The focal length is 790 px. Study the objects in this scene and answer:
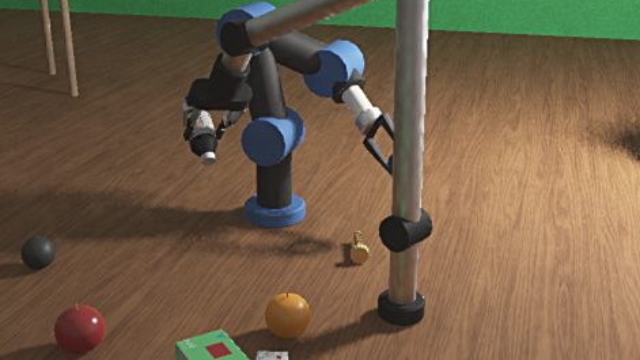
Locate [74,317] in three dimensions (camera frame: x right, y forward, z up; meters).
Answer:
(-0.400, 1.256, -0.223)

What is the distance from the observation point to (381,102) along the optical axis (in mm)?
2758

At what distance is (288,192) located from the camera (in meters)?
1.784

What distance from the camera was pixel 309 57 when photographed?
1.710m

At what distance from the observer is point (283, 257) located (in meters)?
1.630

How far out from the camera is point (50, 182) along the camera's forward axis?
79.30 inches

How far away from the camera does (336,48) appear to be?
5.692 ft

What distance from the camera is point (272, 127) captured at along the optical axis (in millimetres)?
1686

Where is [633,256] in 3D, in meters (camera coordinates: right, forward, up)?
(0.650, 1.658, -0.158)

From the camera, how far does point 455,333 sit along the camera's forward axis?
1.366m

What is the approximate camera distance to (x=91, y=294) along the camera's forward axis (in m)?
1.474
